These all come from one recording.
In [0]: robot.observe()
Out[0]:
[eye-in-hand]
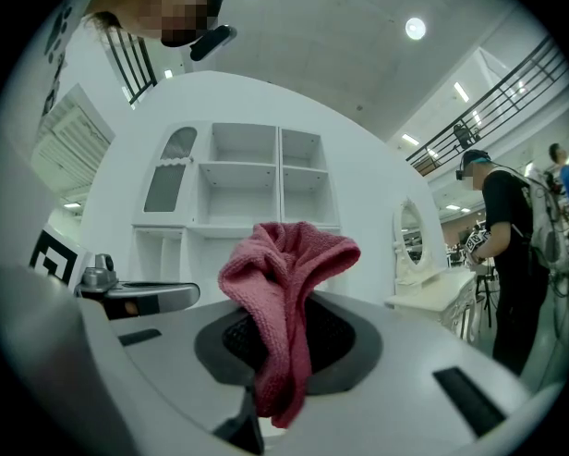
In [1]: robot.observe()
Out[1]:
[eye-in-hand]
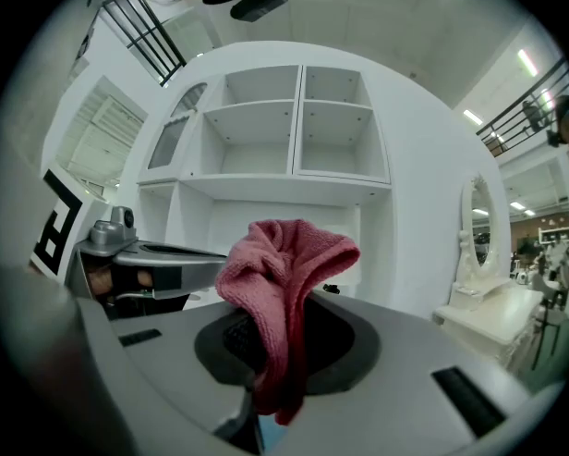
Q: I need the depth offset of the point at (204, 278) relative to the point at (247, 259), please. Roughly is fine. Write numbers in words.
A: one inch
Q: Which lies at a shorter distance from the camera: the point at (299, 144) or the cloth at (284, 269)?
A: the cloth at (284, 269)
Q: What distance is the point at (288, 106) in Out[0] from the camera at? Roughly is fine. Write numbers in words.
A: forty-eight inches
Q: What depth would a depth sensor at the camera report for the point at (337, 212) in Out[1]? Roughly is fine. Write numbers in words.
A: twenty-four inches
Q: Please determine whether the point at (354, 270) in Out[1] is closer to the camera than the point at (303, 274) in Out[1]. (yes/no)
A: no
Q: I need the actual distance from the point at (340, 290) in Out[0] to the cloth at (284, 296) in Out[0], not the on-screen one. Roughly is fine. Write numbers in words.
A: twenty-six inches
